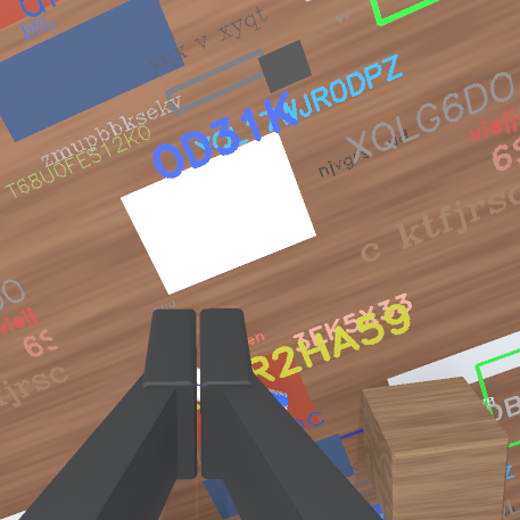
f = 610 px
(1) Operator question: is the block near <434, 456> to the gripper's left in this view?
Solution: No.
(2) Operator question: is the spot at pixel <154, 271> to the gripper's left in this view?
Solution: Yes.
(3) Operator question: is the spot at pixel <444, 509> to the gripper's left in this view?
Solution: No.
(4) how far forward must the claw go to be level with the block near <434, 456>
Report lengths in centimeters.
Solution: 1.3 centimeters.
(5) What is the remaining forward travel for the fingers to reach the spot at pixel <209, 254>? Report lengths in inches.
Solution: 1.9 inches.
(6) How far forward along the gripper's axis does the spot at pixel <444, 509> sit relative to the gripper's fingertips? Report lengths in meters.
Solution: 0.013 meters.
